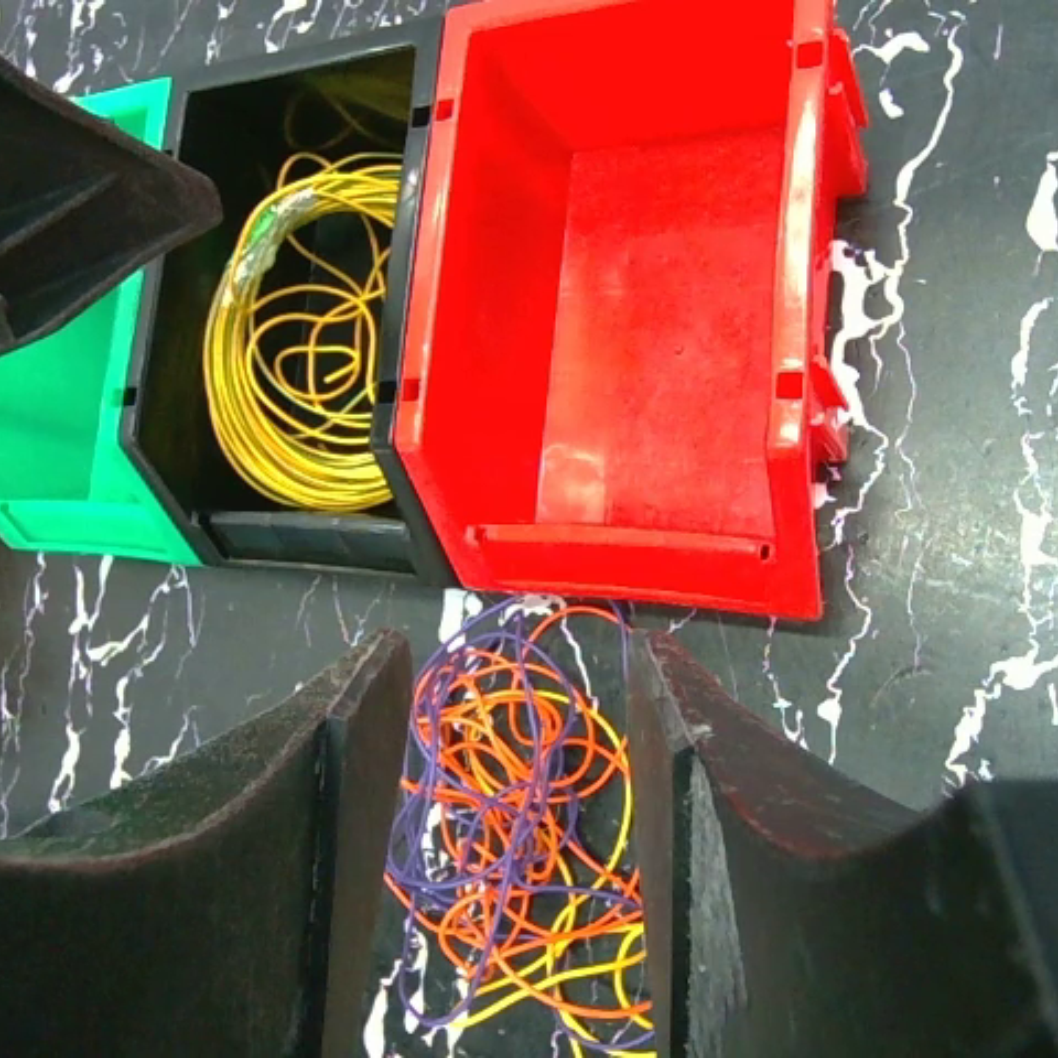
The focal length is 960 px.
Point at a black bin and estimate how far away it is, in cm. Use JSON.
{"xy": [252, 115], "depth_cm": 35.5}
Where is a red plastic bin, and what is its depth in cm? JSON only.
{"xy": [620, 406], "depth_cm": 33.9}
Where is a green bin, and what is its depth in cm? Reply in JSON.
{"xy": [18, 424], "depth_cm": 41.5}
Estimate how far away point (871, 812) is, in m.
0.07
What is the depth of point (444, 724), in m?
0.36
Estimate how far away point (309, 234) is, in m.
0.40
